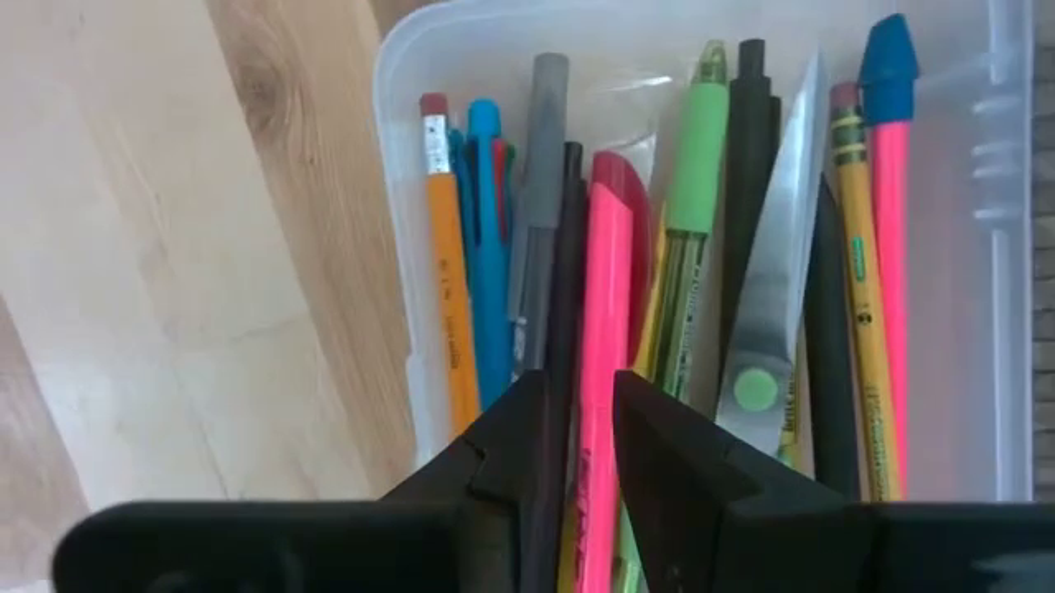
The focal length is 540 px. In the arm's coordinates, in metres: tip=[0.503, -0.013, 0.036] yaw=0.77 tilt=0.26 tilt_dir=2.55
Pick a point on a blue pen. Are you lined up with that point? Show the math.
Blue pen: at (488, 254)
Where the gripper would land: (576, 365)
Gap right in the picture ~ -0.022 m
Gap up in the picture ~ 0.027 m
Picture right, in the arm's axes = (cos(yaw), sin(yaw)) = (cos(0.77), sin(0.77)) = (0.718, 0.696)
Picture up, in the arm's axes = (-sin(yaw), cos(yaw)) = (-0.696, 0.718)
Move = gap right * picture right + gap up * picture up = -0.022 * (0.718, 0.696) + 0.027 * (-0.696, 0.718) = (-0.035, 0.004) m
New position = tip + move = (0.503, -0.013) + (-0.035, 0.004) = (0.468, -0.009) m
Length of the move = sqrt((-0.035)**2 + 0.004**2) = 0.035 m
Lined up (within 0.02 m)? 0.035 >= 0.02, so no
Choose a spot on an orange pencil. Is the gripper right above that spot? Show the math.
Orange pencil: at (440, 183)
Where the gripper would land: (576, 365)
Gap right in the picture ~ -0.034 m
Gap up in the picture ~ 0.044 m
Picture right, in the arm's axes = (cos(yaw), sin(yaw)) = (cos(0.77), sin(0.77)) = (0.718, 0.696)
Picture up, in the arm's axes = (-sin(yaw), cos(yaw)) = (-0.696, 0.718)
Move = gap right * picture right + gap up * picture up = -0.034 * (0.718, 0.696) + 0.044 * (-0.696, 0.718) = (-0.055, 0.008) m
New position = tip + move = (0.503, -0.013) + (-0.055, 0.008) = (0.448, -0.005) m
Length of the move = sqrt((-0.055)**2 + 0.008**2) = 0.056 m
Lined up (within 0.02 m)? 0.056 >= 0.02, so no
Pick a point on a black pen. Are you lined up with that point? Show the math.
Black pen: at (829, 353)
Where the gripper would land: (576, 365)
Gap right in the picture ~ 0.063 m
Gap up in the picture ~ 0.003 m
Picture right, in the arm's axes = (cos(yaw), sin(yaw)) = (cos(0.77), sin(0.77)) = (0.718, 0.696)
Picture up, in the arm's axes = (-sin(yaw), cos(yaw)) = (-0.696, 0.718)
Move = gap right * picture right + gap up * picture up = 0.063 * (0.718, 0.696) + 0.003 * (-0.696, 0.718) = (0.043, 0.046) m
New position = tip + move = (0.503, -0.013) + (0.043, 0.046) = (0.546, 0.033) m
Length of the move = sqrt(0.043**2 + 0.046**2) = 0.063 m
Lined up (within 0.02 m)? 0.063 >= 0.02, so no
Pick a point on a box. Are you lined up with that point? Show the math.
Box: at (459, 50)
Where the gripper would land: (576, 365)
Gap right in the picture ~ -0.032 m
Gap up in the picture ~ 0.082 m
Picture right, in the arm's axes = (cos(yaw), sin(yaw)) = (cos(0.77), sin(0.77)) = (0.718, 0.696)
Picture up, in the arm's axes = (-sin(yaw), cos(yaw)) = (-0.696, 0.718)
Move = gap right * picture right + gap up * picture up = -0.032 * (0.718, 0.696) + 0.082 * (-0.696, 0.718) = (-0.080, 0.037) m
New position = tip + move = (0.503, -0.013) + (-0.080, 0.037) = (0.423, 0.024) m
Length of the move = sqrt((-0.080)**2 + 0.037**2) = 0.088 m
Lined up (within 0.02 m)? 0.088 >= 0.02, so no
